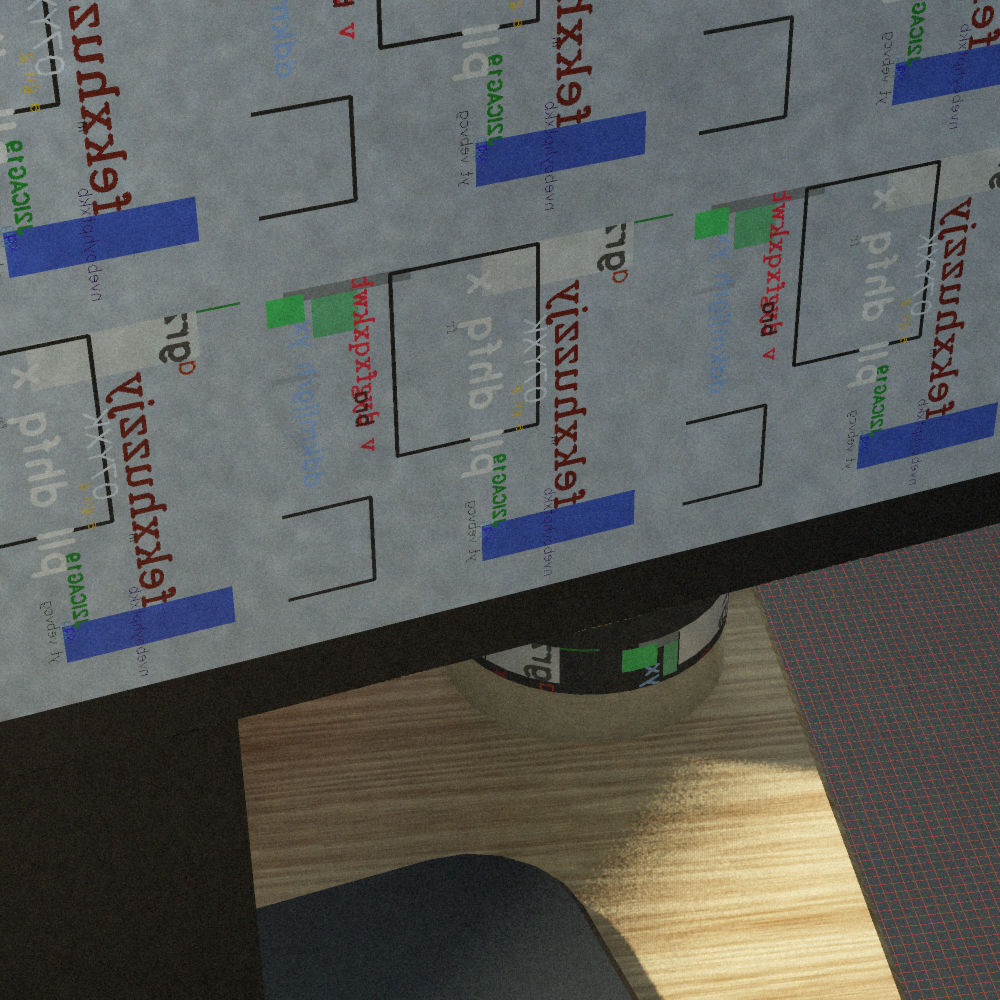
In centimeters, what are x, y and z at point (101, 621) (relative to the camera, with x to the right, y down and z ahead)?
(-5.6, 1.7, 33.2)

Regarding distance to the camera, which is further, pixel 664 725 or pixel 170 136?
pixel 664 725

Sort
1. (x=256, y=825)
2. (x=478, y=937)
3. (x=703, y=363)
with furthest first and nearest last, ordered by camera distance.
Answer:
(x=256, y=825) > (x=478, y=937) > (x=703, y=363)

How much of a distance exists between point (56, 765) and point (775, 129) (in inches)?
5.39

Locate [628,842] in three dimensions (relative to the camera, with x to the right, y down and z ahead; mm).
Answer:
(29, 76, 528)

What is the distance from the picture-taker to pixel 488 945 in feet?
1.607

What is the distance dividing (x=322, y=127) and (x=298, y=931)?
23.7 centimetres

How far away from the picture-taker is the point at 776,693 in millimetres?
569

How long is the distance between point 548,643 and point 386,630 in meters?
0.189

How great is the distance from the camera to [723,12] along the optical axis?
314 mm

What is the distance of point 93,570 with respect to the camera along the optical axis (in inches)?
12.84

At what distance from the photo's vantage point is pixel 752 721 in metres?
0.561

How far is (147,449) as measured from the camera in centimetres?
31.9

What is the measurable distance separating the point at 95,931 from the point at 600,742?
0.198 m

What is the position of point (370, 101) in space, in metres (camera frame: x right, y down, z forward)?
(-0.016, -0.051, 0.302)

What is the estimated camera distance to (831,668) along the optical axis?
184.2 centimetres

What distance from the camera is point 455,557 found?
0.349 metres

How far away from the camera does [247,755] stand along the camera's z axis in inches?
21.76

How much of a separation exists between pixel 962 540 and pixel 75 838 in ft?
5.484

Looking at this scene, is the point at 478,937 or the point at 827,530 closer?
the point at 827,530

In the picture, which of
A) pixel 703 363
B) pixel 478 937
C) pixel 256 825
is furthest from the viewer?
pixel 256 825

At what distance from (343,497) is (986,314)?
0.340ft

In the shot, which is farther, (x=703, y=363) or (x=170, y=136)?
(x=703, y=363)
